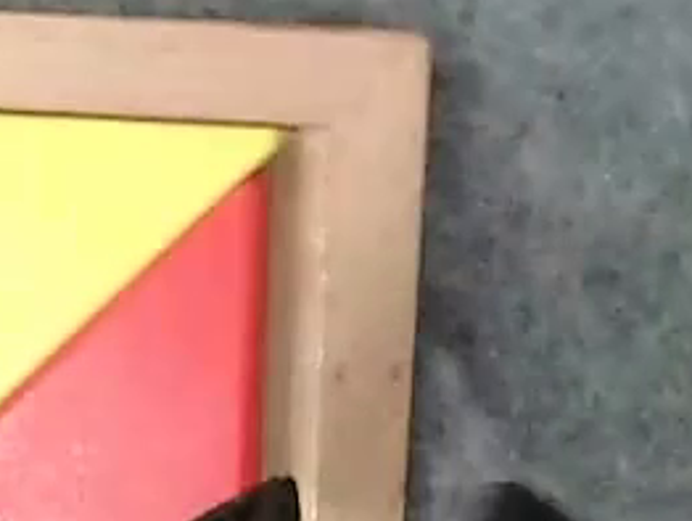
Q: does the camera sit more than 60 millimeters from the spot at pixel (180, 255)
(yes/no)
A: Yes
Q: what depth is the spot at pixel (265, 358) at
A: 130 millimeters
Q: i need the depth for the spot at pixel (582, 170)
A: 132 millimeters
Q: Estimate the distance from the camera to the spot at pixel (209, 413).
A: 129 millimeters
